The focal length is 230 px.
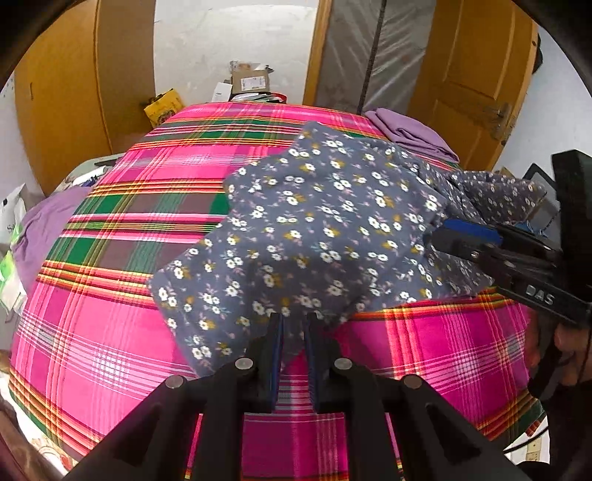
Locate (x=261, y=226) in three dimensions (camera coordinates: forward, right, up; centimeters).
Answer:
(17.7, -2.5, 2.5)

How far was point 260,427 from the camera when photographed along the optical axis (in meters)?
0.108

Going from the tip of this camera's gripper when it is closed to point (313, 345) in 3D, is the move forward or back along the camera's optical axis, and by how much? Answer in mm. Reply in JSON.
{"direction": "back", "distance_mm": 42}

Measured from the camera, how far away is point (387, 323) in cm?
16.2

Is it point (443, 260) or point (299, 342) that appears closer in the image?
point (299, 342)

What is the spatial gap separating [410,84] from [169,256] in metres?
1.872

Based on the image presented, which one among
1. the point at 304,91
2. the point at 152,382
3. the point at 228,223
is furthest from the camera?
the point at 304,91

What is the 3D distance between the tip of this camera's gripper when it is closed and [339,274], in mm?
40

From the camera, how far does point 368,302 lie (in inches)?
5.45

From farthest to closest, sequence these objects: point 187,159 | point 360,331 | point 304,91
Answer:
point 304,91 > point 187,159 > point 360,331

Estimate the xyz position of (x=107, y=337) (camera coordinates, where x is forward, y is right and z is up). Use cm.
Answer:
(12.4, -14.4, -6.1)

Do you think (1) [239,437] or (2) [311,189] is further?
(2) [311,189]

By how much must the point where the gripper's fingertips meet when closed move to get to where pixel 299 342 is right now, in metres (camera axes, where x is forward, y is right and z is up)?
(0.003, 0.004, -0.017)

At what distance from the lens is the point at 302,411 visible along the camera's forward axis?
4.63 inches

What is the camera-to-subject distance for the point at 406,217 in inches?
6.33

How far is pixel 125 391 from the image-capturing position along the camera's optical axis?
0.103 m

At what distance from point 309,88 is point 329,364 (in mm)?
1399

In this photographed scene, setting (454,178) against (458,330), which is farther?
(454,178)

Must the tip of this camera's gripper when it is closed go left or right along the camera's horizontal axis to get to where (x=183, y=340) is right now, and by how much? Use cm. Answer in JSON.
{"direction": "left", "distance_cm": 7.2}

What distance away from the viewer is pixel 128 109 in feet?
2.419

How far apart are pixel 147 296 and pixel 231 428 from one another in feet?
0.478

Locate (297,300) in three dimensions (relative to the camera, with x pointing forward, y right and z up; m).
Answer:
(0.137, 0.002, -0.026)

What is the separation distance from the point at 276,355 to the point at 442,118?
1448 millimetres

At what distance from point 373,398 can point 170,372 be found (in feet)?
0.421

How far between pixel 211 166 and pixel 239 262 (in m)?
0.178

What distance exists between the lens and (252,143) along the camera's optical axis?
0.323m

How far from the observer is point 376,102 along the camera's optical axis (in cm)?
130.2
